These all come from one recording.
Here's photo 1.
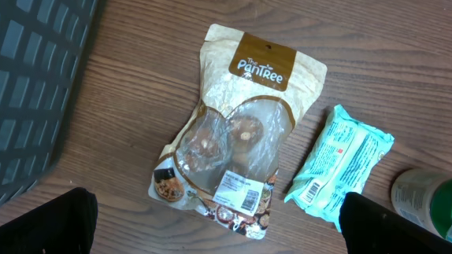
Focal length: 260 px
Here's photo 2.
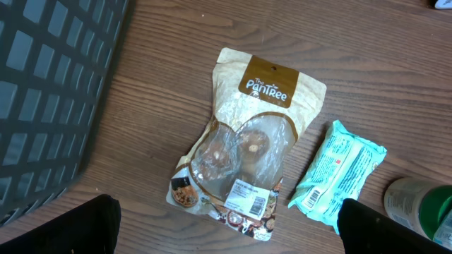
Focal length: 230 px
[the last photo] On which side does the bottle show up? Right.
